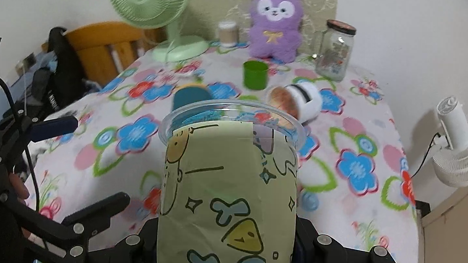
1. Would panning the wrist camera slightly right bring the black lid at 342,27 nearer the image centre?
yes
2. Should a gripper that must stay clear of the small green cup at 255,71 avoid moving left from the black lid at 342,27, as seen by the camera?
yes
